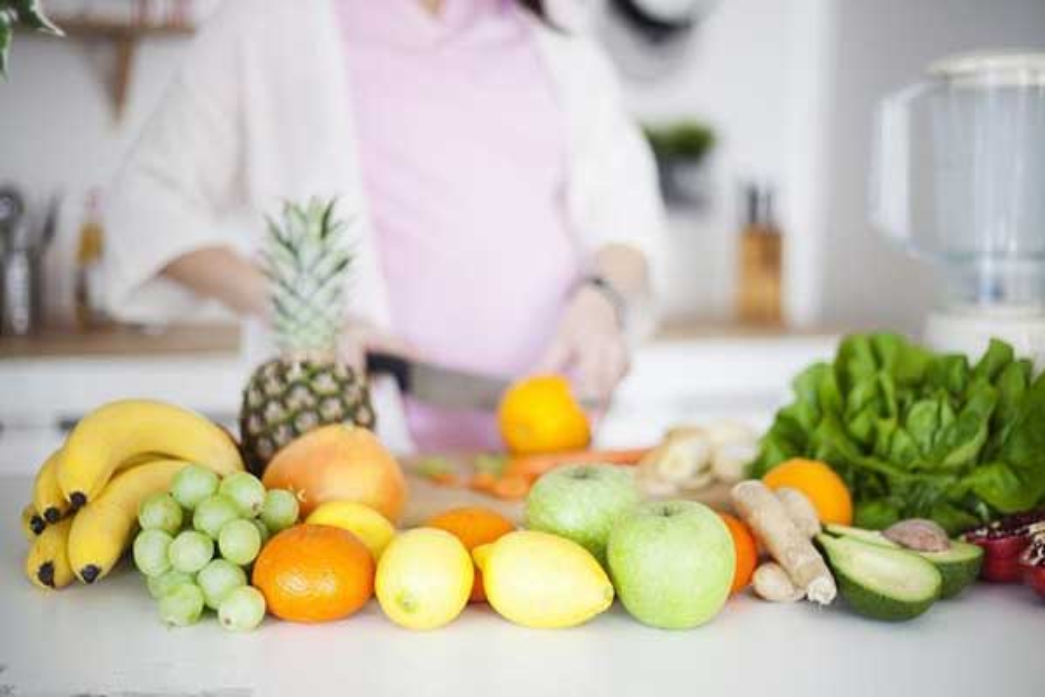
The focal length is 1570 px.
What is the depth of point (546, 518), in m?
1.144
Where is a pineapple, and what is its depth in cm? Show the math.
Position in the image: (303, 335)
Opposite edges: (262, 471), (314, 199)
Apparent span = sqrt((314 - 262)^2 + (471 - 199)^2) = 277 px
Real span: about 24.4 cm
Depth = focal length * real span / apparent span = 1570 * 24.4 / 277 = 138.3 cm
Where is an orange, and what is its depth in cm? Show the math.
Position in the image: (338, 471)
Opposite edges: (272, 460), (404, 481)
Apparent span = sqrt((404 - 272)^2 + (481 - 460)^2) = 134 px
Real span: about 10.5 cm
Depth = focal length * real span / apparent span = 1570 * 10.5 / 134 = 123.0 cm
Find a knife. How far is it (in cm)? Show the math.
Position in the image: (439, 382)
Opposite edges: (366, 363), (500, 398)
Apparent span = sqrt((500 - 366)^2 + (398 - 363)^2) = 138 px
Real span: about 14.8 cm
Depth = focal length * real span / apparent span = 1570 * 14.8 / 138 = 168.4 cm
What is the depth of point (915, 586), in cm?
110.1
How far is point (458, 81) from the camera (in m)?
1.867
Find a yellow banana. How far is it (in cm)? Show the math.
Position in the image: (136, 439)
Opposite edges: (61, 455), (225, 433)
Apparent span = sqrt((225 - 61)^2 + (455 - 433)^2) = 165 px
Real span: about 12.7 cm
Depth = focal length * real span / apparent span = 1570 * 12.7 / 165 = 120.8 cm
